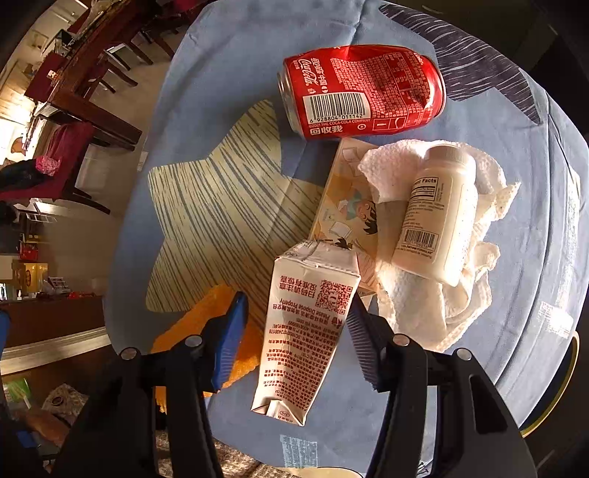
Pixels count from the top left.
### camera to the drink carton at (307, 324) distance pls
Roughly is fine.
About 4 inches

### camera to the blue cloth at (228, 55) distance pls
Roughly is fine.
About 7 inches

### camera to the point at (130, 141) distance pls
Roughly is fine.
About 43 inches

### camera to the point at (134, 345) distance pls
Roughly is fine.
About 8 inches

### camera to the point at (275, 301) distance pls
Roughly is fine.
About 4 inches

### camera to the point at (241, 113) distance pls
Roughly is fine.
About 7 inches

